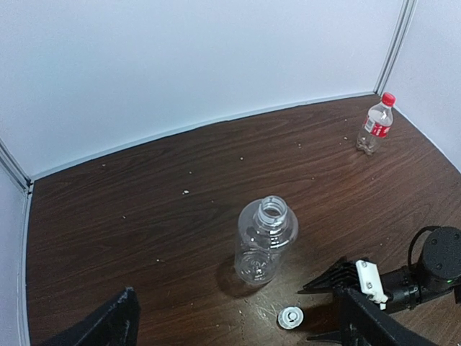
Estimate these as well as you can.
With the white cap at column 290, row 316 held fixed, is a leftward move what the gripper needs to line up with it?
=> no
If the bottle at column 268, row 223 moves right, does it get farther from the gripper?
=> yes
I need the gripper to get away from the white cap at column 290, row 316. In the image, should it go down or up?
=> up
If the robot picked up the bottle and carried it over to the white cap at column 290, row 316, would it move up or down in the image?
=> down
